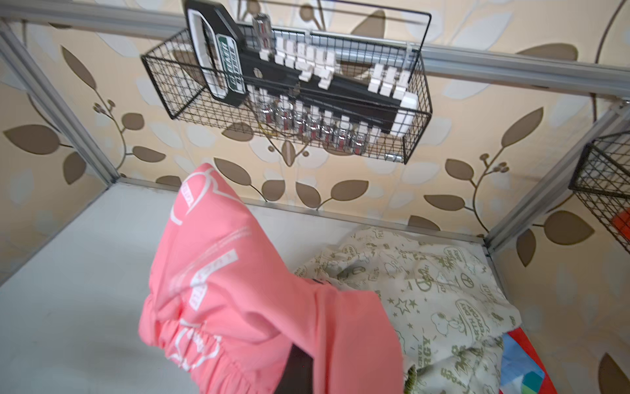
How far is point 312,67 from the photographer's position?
0.870 feet

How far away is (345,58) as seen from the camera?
1.213ft

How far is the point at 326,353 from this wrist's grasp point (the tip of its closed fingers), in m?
0.028

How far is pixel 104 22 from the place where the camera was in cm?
40.2

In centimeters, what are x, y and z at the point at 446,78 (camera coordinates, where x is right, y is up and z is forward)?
(22.1, 18.6, 38.9)

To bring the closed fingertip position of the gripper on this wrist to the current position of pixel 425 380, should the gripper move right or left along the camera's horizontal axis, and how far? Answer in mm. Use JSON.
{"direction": "right", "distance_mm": 152}

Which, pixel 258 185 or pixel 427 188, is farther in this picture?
pixel 258 185

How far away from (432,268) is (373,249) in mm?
120

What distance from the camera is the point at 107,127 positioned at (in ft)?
1.904

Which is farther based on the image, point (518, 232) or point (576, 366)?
point (518, 232)

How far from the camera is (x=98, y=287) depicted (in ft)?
1.549

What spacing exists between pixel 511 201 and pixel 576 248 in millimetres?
142

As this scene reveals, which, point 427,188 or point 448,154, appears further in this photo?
point 427,188

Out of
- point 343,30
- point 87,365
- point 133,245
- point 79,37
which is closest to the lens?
point 343,30

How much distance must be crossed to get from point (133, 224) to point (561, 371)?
3.287 feet

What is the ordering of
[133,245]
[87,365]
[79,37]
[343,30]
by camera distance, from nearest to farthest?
[343,30]
[87,365]
[79,37]
[133,245]

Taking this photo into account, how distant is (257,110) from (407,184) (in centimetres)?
39.6

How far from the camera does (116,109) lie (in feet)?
1.769

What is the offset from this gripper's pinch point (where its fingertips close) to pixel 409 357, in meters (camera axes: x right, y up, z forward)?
(0.134, -0.181, 0.234)

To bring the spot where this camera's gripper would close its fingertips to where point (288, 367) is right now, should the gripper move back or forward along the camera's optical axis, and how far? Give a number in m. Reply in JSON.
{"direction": "back", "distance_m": 0.032}

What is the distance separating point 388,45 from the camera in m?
0.348

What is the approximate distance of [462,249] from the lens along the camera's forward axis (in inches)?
19.69

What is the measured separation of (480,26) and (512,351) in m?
0.515

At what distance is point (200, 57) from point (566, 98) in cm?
59.8

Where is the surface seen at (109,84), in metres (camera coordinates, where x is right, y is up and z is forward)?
(-0.479, 0.226, 0.498)

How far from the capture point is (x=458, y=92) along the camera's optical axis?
1.318ft

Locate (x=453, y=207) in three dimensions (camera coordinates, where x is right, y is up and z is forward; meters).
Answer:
(0.352, -0.042, 0.586)
